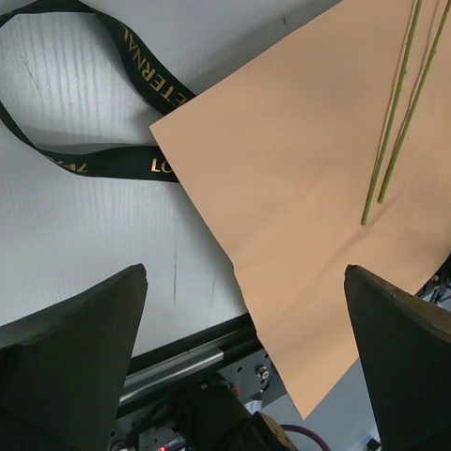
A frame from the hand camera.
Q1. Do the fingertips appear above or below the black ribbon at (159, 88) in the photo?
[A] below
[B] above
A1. [A]

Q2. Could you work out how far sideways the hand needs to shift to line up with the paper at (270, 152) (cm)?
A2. 2.0 cm right

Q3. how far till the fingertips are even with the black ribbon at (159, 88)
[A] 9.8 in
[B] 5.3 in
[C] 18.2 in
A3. [B]

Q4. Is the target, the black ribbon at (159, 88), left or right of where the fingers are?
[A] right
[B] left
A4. [B]

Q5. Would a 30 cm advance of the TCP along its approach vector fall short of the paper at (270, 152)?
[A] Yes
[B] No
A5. [B]

